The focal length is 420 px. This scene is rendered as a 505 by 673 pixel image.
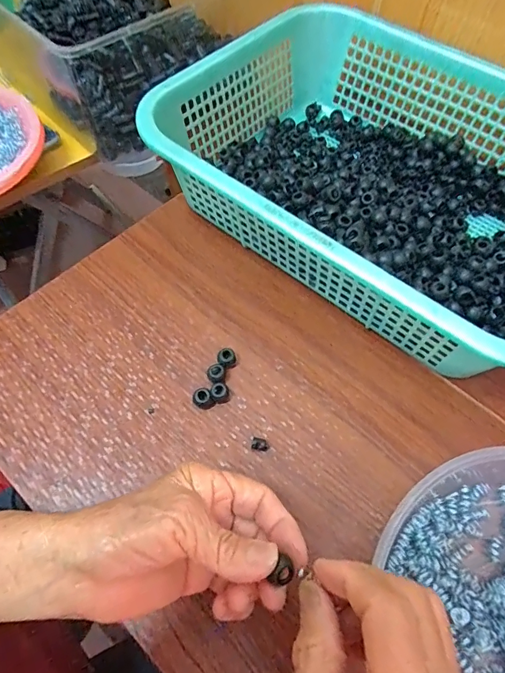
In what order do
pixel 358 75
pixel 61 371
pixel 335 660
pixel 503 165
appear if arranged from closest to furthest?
pixel 335 660 < pixel 61 371 < pixel 503 165 < pixel 358 75

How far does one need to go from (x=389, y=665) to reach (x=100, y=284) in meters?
0.352

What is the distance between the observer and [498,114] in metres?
0.432

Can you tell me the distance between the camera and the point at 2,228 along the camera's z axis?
97.0cm

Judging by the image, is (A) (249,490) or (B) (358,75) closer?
(A) (249,490)

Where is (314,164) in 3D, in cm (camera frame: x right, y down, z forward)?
(6.8, -19.0, 46.3)

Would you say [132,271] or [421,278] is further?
[132,271]

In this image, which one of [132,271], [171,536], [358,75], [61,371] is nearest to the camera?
[171,536]

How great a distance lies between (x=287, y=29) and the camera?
0.461 metres

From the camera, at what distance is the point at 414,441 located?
1.086 feet

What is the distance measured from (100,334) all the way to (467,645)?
343 millimetres

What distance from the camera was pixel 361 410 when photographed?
1.130 ft

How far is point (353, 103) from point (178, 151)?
0.295 meters

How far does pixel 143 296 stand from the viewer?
382mm

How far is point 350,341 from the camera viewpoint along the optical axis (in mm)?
374

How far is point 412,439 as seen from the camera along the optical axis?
332 mm

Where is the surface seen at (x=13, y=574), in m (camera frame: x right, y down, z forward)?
(-0.123, 0.123, 0.216)

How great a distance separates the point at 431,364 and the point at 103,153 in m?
0.450

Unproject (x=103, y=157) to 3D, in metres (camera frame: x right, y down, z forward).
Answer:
(-0.187, -0.225, 0.526)

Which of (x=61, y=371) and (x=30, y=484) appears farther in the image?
(x=61, y=371)

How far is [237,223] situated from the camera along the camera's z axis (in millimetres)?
381

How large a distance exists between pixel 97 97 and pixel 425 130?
412mm

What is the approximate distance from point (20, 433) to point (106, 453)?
0.069 m
